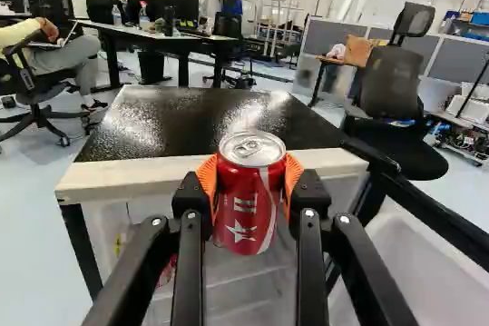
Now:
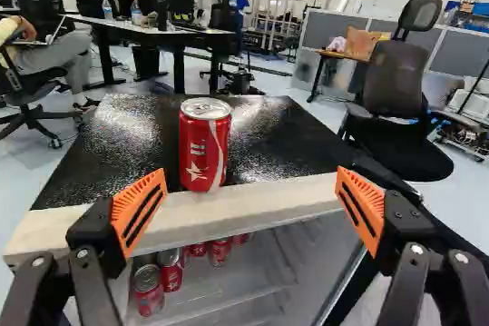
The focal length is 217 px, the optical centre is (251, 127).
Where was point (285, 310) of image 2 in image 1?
[282, 292]
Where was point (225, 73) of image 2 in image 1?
[228, 78]
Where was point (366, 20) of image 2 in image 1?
[366, 28]
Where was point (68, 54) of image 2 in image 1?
[79, 56]
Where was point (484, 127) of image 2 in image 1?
[482, 132]
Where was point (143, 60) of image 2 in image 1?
[149, 65]
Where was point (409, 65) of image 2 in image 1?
[404, 70]
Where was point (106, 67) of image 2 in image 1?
[113, 71]
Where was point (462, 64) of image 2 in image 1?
[458, 71]
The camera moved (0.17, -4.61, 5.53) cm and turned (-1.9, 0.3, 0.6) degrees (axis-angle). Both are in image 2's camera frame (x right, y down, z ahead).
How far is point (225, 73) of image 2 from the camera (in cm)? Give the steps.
In image 1: (228, 78)
Lens distortion: small
Without the rotation = (228, 78) rotated by (1.9, -0.3, -0.6) degrees = (226, 71)
Shift in y = 71 - 73 = -2 px, too small to triangulate
Depth ~ 333.1 cm
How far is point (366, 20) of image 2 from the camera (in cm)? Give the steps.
In image 1: (366, 28)
Lens distortion: small
Without the rotation = (366, 28) rotated by (1.9, -0.3, -0.6) degrees = (365, 18)
Shift in y = 18 - 20 = -2 px, too small to triangulate
Depth ~ 295.5 cm
